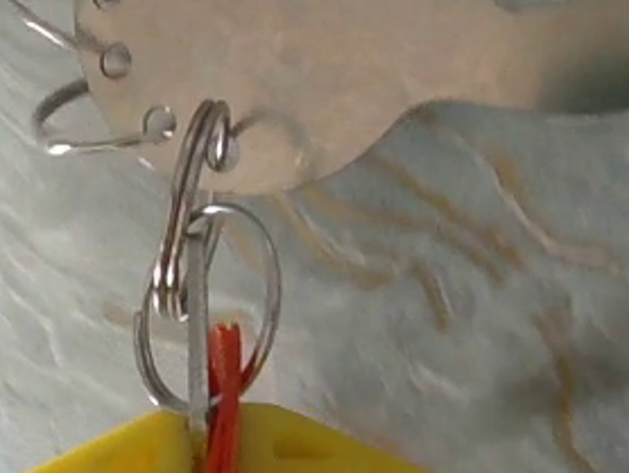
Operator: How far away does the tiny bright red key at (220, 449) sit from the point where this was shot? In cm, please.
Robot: ~8.1 centimeters.
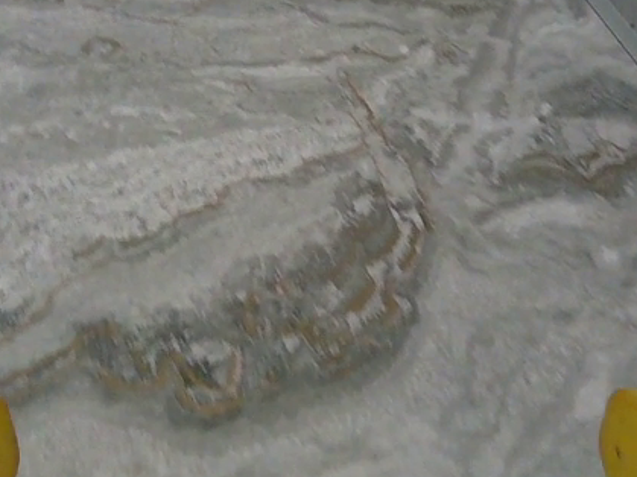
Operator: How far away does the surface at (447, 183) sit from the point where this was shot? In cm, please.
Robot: ~21.5 centimeters.
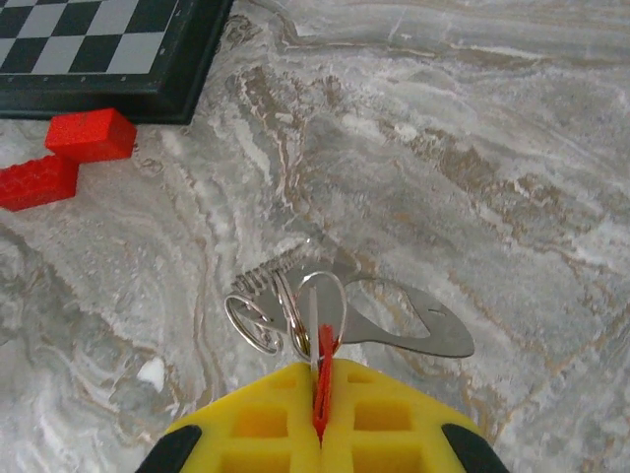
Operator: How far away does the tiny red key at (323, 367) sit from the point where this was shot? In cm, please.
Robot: ~7.8 centimeters.
